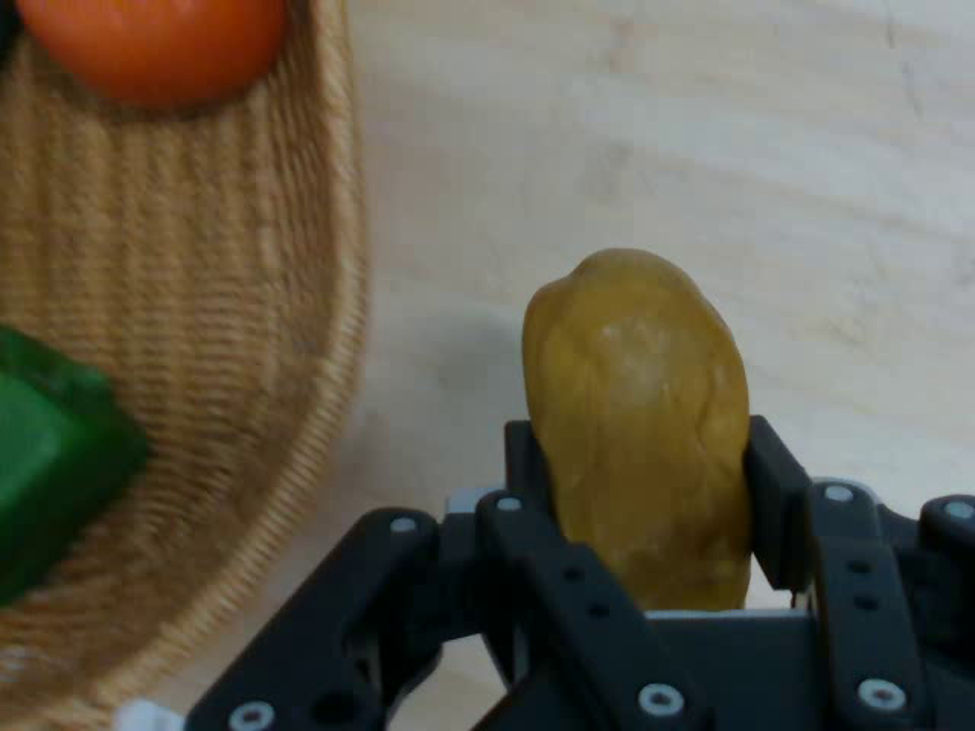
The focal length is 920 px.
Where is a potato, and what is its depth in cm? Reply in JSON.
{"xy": [640, 428], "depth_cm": 17.3}
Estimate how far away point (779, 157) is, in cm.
32.4
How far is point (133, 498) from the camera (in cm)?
31.3
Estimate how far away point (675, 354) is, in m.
0.176
